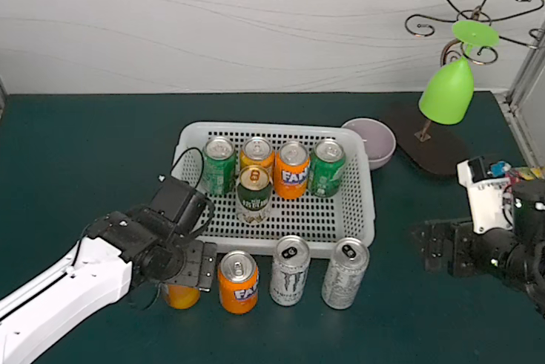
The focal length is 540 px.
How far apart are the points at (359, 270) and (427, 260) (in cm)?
15.9
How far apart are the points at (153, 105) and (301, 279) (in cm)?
58.0
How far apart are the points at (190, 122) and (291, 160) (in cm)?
21.1
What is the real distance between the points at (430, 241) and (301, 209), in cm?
40.2
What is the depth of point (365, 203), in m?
0.949
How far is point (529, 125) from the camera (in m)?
1.271
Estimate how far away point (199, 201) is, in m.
0.686
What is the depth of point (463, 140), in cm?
115.9
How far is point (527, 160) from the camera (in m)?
1.164
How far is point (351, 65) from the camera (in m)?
1.210
